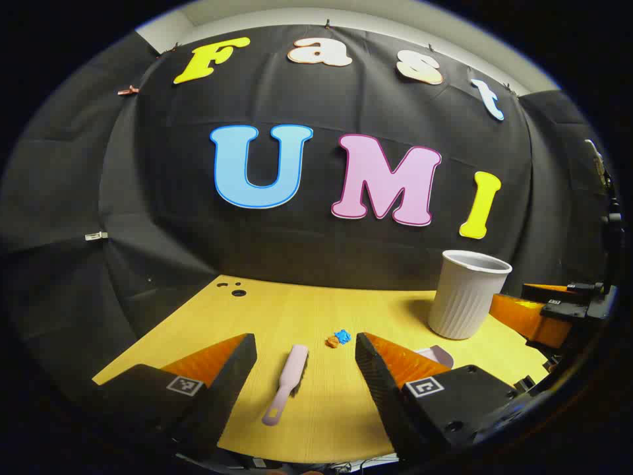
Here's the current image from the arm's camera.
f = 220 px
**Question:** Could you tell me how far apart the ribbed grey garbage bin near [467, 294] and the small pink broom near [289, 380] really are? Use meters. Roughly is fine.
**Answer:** 0.47

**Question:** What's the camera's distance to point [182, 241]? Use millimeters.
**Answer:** 714

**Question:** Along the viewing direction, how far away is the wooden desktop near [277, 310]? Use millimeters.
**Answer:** 618

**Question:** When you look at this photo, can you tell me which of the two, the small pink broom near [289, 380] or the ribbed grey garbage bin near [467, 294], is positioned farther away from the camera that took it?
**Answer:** ribbed grey garbage bin

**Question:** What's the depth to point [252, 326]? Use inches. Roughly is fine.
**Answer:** 20

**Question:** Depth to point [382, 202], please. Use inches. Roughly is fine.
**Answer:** 26

